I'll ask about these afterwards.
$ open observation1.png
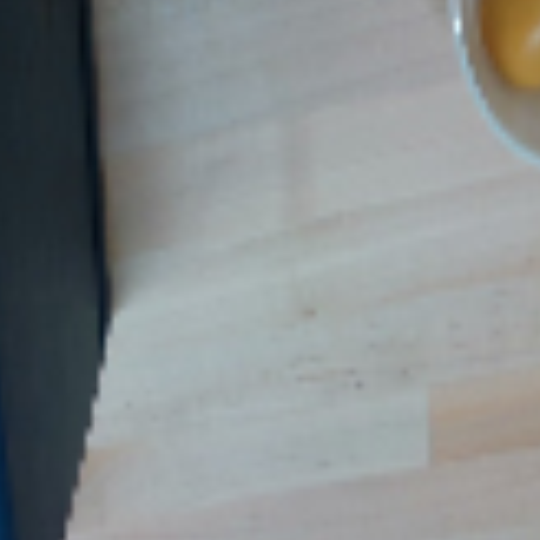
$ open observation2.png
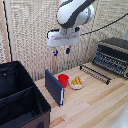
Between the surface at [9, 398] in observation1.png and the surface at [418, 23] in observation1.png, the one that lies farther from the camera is the surface at [418, 23] in observation1.png.
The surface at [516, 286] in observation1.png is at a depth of 37.1 centimetres.
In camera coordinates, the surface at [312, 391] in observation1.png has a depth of 38.9 centimetres.
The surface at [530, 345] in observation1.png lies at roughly 38.1 centimetres from the camera.
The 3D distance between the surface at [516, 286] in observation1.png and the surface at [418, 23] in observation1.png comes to 10.4 centimetres.
